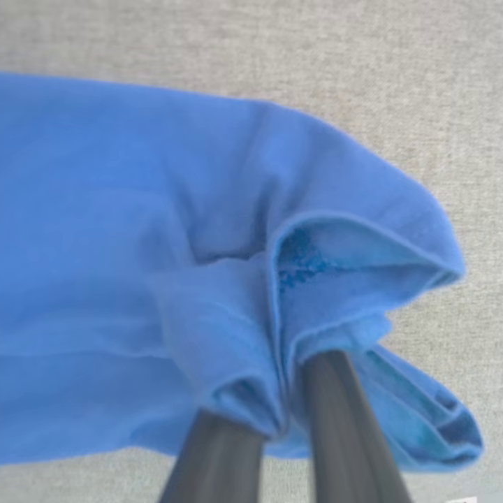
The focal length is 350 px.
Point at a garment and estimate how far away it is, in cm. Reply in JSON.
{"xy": [35, 244], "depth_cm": 10.8}
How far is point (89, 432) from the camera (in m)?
0.123
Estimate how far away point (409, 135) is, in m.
0.128
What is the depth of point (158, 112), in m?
0.106
